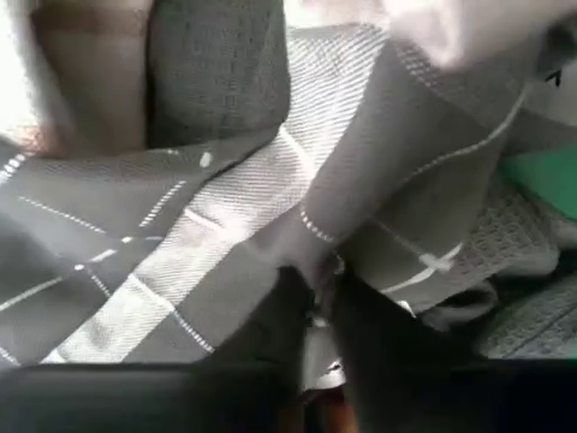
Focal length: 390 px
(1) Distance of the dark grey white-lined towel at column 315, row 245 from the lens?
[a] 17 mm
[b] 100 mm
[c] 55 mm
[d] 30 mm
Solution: [b]
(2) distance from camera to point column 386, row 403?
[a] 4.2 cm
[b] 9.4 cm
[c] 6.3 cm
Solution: [c]
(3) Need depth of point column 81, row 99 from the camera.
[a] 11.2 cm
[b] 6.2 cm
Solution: [a]
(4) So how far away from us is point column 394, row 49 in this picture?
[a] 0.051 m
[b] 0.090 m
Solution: [b]
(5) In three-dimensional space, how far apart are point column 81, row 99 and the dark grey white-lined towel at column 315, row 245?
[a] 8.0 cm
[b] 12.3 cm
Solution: [a]
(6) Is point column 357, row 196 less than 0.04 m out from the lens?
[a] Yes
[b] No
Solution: [b]
